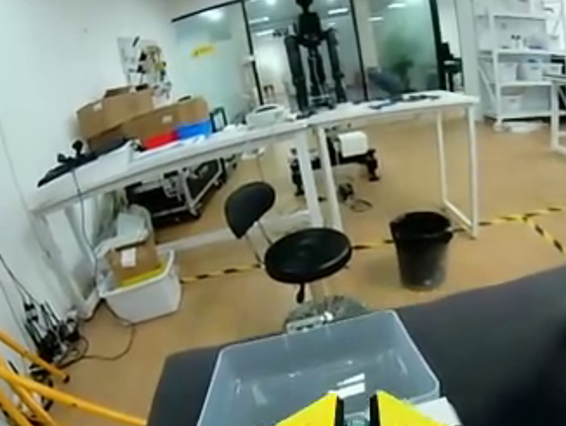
Q: From the camera's point of view, which is nearer: the point at (209, 155) or the point at (544, 322)? Answer in a sentence.
A: Between the point at (209, 155) and the point at (544, 322), the one that comes first in depth is the point at (544, 322).
Q: Where along the depth axis is the point at (361, 47), counting from the camera? Answer in a sentence.
A: Relative to the camera, the point at (361, 47) sits at a depth of 512 cm.
Q: what is distance of the point at (455, 202) to the camera
Answer in a sentence.
A: The camera sees the point at (455, 202) at a depth of 221 cm.
Q: For this image, is the camera closer to the point at (240, 33) or not, when compared with the point at (134, 258)?
A: Nope
Q: Tell me the distance between the camera and the point at (438, 23). Answer in a sentence.
A: The point at (438, 23) sits 476 cm from the camera.
Q: What's the straight distance from the point at (209, 155) over to the point at (455, 202)? Answer in a sentence.
A: A straight line from the point at (209, 155) to the point at (455, 202) would be 157 cm long.
